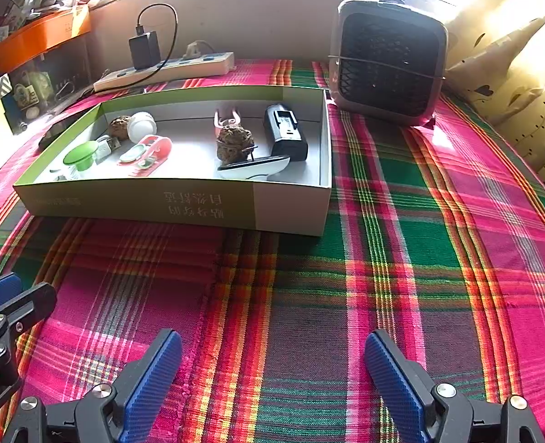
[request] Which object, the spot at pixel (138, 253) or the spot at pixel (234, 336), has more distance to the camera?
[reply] spot at pixel (138, 253)
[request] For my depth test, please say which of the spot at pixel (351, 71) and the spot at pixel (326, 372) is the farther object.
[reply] spot at pixel (351, 71)
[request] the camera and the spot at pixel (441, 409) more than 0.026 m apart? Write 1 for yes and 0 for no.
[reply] 1
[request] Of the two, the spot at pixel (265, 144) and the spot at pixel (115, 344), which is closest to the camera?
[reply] spot at pixel (115, 344)
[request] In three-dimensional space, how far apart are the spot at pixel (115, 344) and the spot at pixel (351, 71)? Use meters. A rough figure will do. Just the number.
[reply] 0.29
